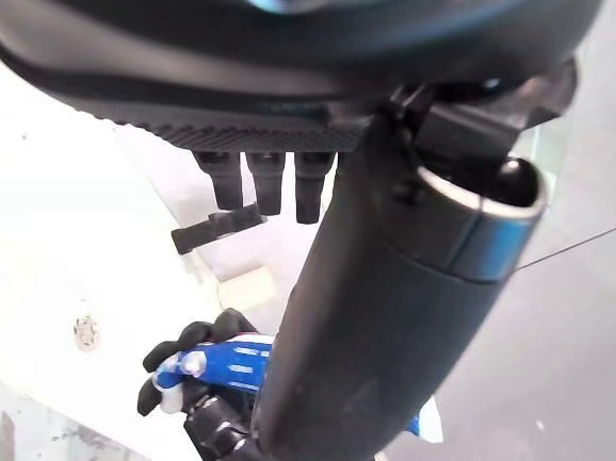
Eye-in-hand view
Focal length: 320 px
Distance of the surface at column 199, row 283 from camera < 1 m? Reply YES or NO. YES
I want to know how far the surface at column 391, row 257 is from the camera. Roughly 0.061 m
what depth is the surface at column 355, row 377 at Roughly 0.082 m
How much extra distance from the camera does the surface at column 172, row 201 have compared with the surface at column 131, row 64? Roughly 0.565 m
From the camera, how far is the surface at column 295, row 429? Roughly 0.103 m
distance camera the surface at column 175, row 209 Roughly 0.623 m
